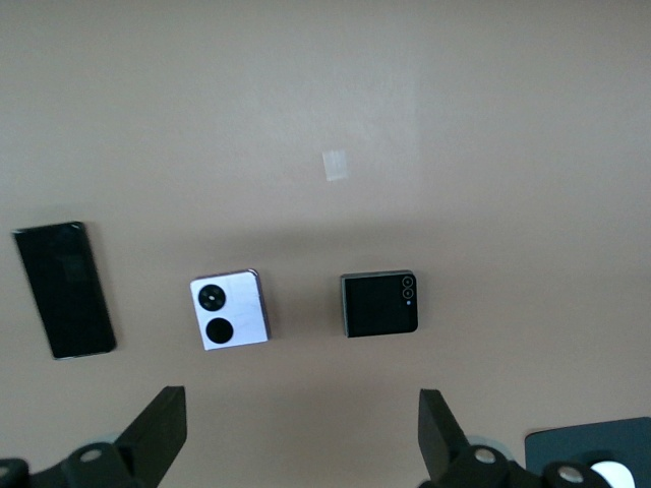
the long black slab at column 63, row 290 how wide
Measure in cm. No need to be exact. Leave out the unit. 8
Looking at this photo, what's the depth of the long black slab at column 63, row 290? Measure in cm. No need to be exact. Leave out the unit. 44
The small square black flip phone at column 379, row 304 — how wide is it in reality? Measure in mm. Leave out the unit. 83
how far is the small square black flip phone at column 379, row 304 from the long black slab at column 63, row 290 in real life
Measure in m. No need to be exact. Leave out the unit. 0.36
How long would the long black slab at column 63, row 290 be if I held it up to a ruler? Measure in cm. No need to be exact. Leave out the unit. 15
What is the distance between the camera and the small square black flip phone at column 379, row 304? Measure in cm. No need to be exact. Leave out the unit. 44
